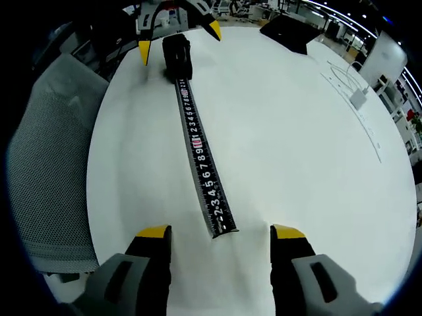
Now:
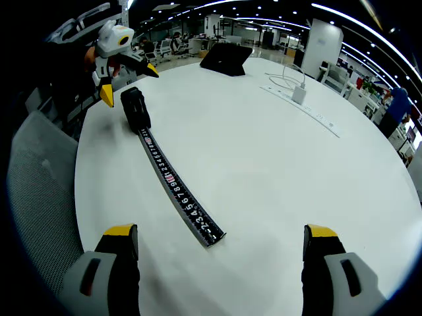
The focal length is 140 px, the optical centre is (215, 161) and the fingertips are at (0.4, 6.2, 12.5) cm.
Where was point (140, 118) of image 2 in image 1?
[182, 66]
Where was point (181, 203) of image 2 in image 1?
[201, 177]
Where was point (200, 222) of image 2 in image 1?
[215, 206]
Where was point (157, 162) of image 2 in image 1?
[187, 120]
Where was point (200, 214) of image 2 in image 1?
[218, 197]
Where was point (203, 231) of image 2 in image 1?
[214, 217]
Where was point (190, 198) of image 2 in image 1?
[213, 174]
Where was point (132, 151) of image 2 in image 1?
[164, 100]
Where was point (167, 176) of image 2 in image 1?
[194, 140]
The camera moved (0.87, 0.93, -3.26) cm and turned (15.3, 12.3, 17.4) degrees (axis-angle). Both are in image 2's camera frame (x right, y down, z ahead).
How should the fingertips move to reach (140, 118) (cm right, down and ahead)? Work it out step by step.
Match in image 1: (182, 66)
Lens distortion: too large to triangulate
Estimated depth ≈ 23.5 cm
Right of the camera ≈ -14.6 cm
Down from the camera ≈ -8.5 cm
From the fingertips = (right, down, depth) − fingertips = (-14.6, -8.5, 23.5) − (0.4, 6.2, 12.5) = (-15.0, -14.7, 11.0) cm
If I closed now, would that point be between the fingertips? no
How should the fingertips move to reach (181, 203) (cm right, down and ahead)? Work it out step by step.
Match in image 1: (201, 177)
Lens distortion: too large to triangulate
Estimated depth ≈ 16.0 cm
Right of the camera ≈ -4.1 cm
Down from the camera ≈ 5.1 cm
From the fingertips = (right, down, depth) − fingertips = (-4.1, 5.1, 16.0) − (0.4, 6.2, 12.5) = (-4.5, -1.1, 3.5) cm
If I closed now, would that point be between the fingertips? no
